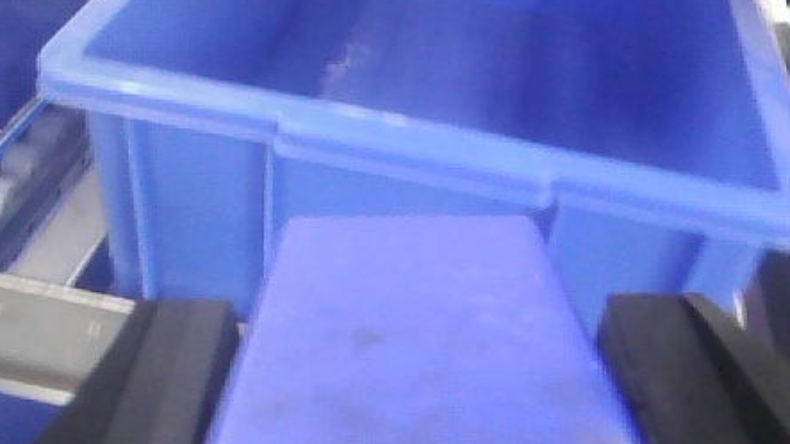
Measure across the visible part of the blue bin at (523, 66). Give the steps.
Physical size ≈ 36.8 cm
Endpoints: (52, 42), (785, 80)
Size in pixels = sqrt((785 - 52)^2 + (80 - 42)^2) = 734 px
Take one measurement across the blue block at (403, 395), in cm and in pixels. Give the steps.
Physical size ≈ 3.8 cm
Endpoints: (225, 395), (617, 395)
Size in pixels = 617 - 225 = 392 px
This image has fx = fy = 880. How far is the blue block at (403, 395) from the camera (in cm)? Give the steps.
Distance = focal length * physical size / size in pixels = 880 * 3.8 / 392 = 8.5 cm
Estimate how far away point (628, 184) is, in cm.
37.1
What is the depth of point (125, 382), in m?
0.09
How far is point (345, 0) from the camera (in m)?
0.80
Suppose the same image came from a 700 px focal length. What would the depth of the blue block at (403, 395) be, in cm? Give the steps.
Distance = focal length * physical size / size in pixels = 700 * 3.8 / 392 = 6.8 cm
